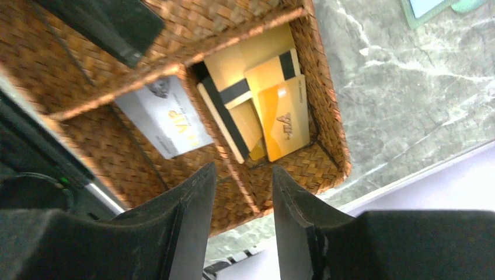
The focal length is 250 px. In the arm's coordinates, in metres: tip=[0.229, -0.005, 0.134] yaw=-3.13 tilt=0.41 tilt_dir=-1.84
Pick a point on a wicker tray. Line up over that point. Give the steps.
Wicker tray: pixel (68, 76)
Going straight down, the gripper lands at: (234, 112)
Gap right in the image ≈ -0.136 m
Gap up in the image ≈ 0.037 m
Image right, in the arm's axes = (cos(yaw), sin(yaw)) = (cos(-3.13), sin(-3.13)) = (-1.000, -0.012)
Image up, in the arm's axes = (-sin(yaw), cos(yaw)) = (0.012, -1.000)
Move = gap right * image right + gap up * image up = -0.136 * (-1.000, -0.012) + 0.037 * (0.012, -1.000) = (0.136, -0.035) m
Goal = tip + move = (0.229, -0.005) + (0.136, -0.035) = (0.365, -0.040) m
Length of the move = sqrt(0.136^2 + (-0.035)^2) = 0.140 m
Lined up before moving (within 0.02 m)? 0.140 >= 0.02, so no
